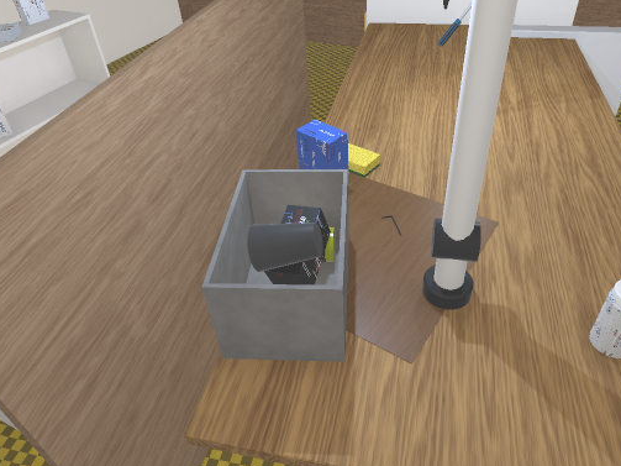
whats closer to the camera the surface at column 446, row 51 or the surface at column 327, row 218
Answer: the surface at column 327, row 218
How far is the sponge located at column 362, row 161 beyond the cup located at column 283, row 244 as seen from the camera? Roughly is fine.
Answer: about 414 millimetres
If I'm looking through this camera, how far away is the surface at column 316, row 148? Roughly is fine.
Answer: about 1022 millimetres
Relative to the camera, is the surface at column 233, row 300 farther off than the surface at column 327, row 245?
Answer: nope
I want to know how far the surface at column 8, row 440 is from the camera. Roughly is fine.
Answer: about 1680 millimetres
